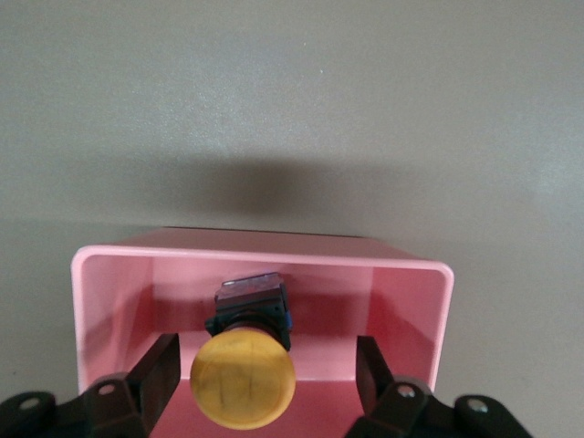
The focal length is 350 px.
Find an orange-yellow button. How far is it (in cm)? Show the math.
Position in the image: (242, 371)
Edges: (191, 379), (295, 379)
Span in pixels = 295 − 191 = 104 px
Actual span ≈ 3.8 cm
Depth = focal length × actual span ÷ span in pixels = 350 × 3.8 ÷ 104 = 12.8 cm
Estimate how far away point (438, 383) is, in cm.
22.8
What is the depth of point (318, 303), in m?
0.209
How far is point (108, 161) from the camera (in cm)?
18.4
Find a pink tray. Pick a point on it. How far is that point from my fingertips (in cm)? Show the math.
Where the fingertips would meet: at (271, 348), depth ≈ 16.4 cm
Pink tray: at (149, 285), depth ≈ 19.2 cm
Forward = object depth − fingertip depth = 19.2 − 16.4 = 2.8 cm
Right of the fingertips ≈ -6.8 cm
Down from the fingertips ≈ -2.4 cm
Straight-line distance = √(forward² + right² + down²) = √(2.8² + (-6.8)² + (-2.4)²) = 7.7 cm
